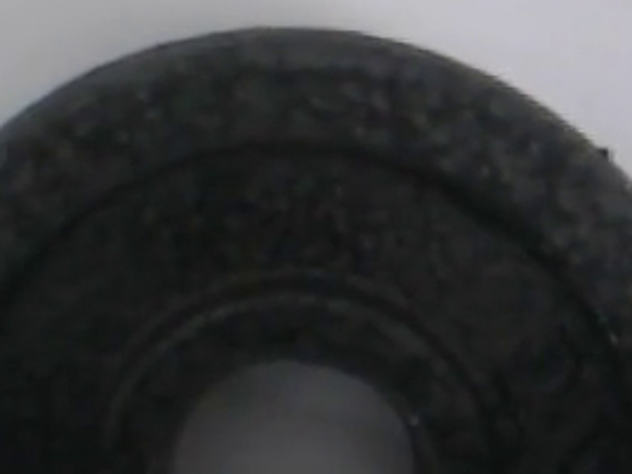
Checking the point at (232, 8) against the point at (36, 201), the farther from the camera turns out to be the point at (232, 8).
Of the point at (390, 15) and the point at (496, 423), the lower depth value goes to the point at (496, 423).
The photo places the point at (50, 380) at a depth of 11.1 cm.
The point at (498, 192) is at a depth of 10.8 cm.
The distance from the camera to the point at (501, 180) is 10.8 cm.
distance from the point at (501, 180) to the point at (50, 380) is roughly 4.6 cm
